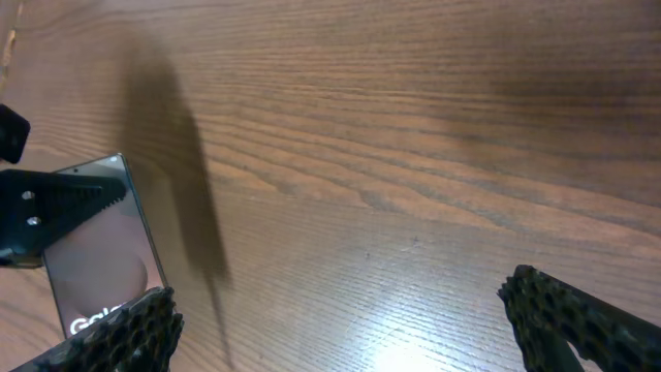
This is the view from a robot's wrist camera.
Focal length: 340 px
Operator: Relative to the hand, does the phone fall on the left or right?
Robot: left
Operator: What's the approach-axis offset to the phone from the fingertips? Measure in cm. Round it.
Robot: 15 centimetres
